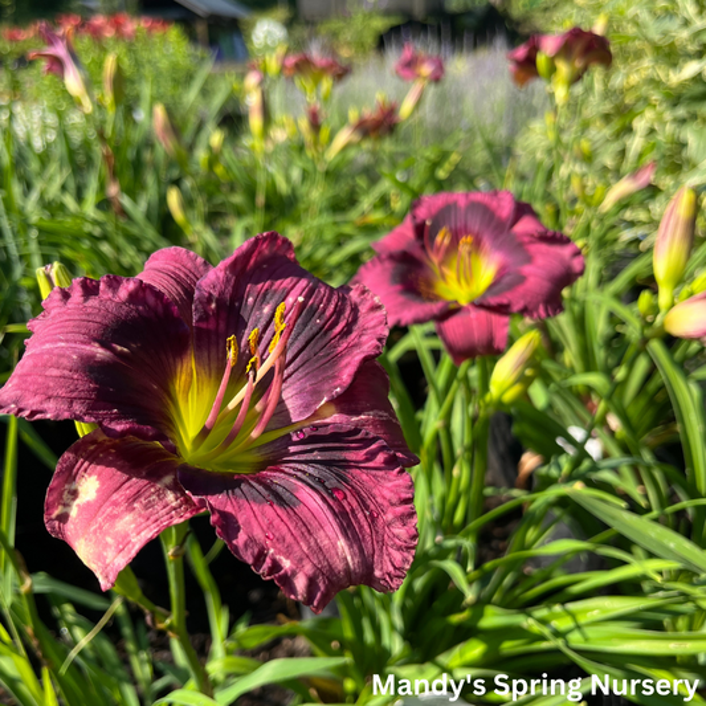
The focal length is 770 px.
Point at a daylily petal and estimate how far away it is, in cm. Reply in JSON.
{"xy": [317, 514], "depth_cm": 26.9}
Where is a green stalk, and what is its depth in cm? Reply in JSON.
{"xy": [480, 444], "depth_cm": 41.8}
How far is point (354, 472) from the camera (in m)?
0.284
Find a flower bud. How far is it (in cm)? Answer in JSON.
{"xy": [674, 244], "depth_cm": 38.1}
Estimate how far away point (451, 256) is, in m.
0.450
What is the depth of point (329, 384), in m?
0.309
